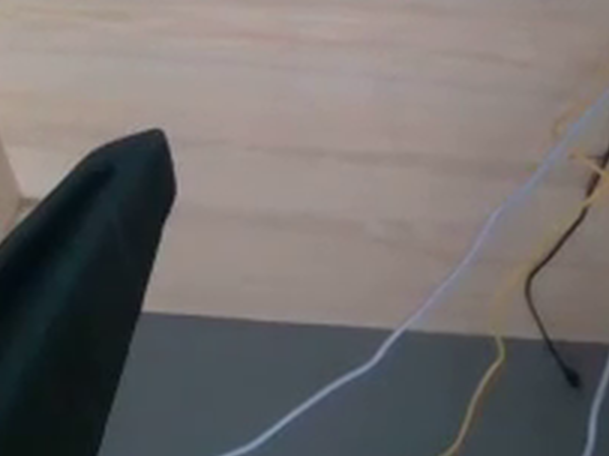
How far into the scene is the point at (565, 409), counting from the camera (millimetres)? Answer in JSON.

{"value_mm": 1275}

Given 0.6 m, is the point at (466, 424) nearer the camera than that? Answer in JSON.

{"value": false}

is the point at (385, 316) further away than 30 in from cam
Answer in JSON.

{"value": true}

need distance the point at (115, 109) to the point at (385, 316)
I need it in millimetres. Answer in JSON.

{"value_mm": 453}

